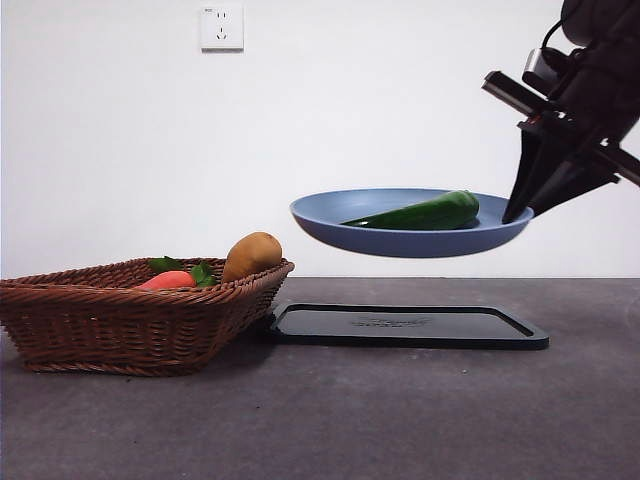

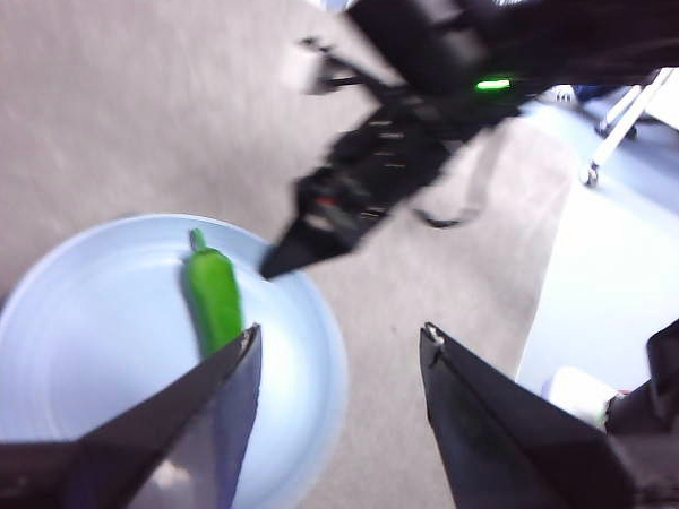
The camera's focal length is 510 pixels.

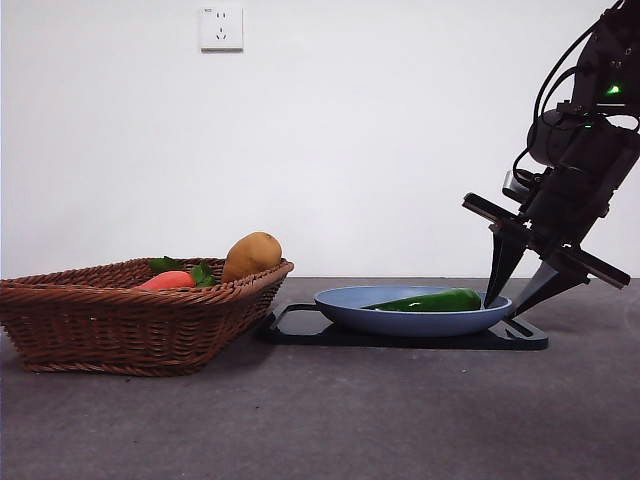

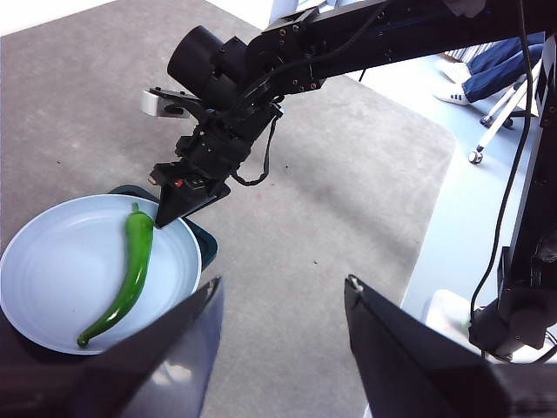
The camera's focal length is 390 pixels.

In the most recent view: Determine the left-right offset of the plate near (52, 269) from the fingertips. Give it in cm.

25.7 left

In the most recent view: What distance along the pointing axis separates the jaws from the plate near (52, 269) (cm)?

28.2

